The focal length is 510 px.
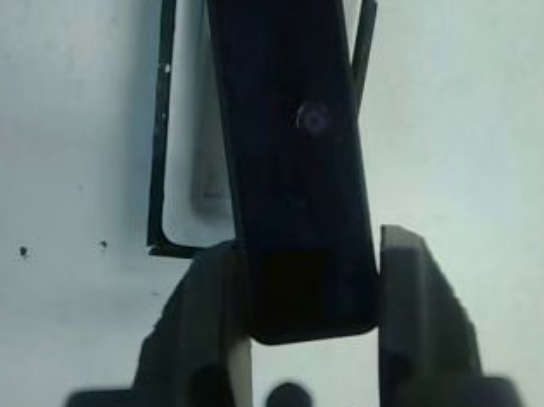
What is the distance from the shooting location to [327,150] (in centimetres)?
10.9

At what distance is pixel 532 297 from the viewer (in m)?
0.184

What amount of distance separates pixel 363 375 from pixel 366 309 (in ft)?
0.254

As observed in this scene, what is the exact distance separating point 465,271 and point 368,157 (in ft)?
0.182

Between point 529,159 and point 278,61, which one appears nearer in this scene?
point 278,61

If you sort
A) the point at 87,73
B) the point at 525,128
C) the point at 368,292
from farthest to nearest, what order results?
the point at 525,128 → the point at 87,73 → the point at 368,292

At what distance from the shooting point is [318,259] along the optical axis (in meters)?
0.108

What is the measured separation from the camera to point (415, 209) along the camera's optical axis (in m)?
0.167

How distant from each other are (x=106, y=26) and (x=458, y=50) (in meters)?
0.102

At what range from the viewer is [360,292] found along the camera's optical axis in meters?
0.107

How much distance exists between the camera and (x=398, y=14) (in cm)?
15.5

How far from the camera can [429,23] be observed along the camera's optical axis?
0.517 ft

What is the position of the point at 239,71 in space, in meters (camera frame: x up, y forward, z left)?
(0.027, 0.112, 0.007)

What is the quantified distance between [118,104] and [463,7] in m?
0.105

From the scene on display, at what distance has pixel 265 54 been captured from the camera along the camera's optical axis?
0.112 m

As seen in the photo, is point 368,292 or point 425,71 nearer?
point 368,292

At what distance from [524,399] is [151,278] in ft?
0.500

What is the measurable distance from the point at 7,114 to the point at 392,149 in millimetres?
108

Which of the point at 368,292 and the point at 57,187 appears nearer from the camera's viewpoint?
the point at 368,292

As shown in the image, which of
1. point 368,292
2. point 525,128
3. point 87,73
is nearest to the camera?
point 368,292

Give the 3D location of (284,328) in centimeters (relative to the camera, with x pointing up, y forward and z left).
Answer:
(-2.7, 10.7, -0.3)

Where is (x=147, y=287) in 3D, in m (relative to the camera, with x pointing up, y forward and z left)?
(-0.025, 0.155, 0.037)

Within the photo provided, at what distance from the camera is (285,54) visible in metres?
0.111
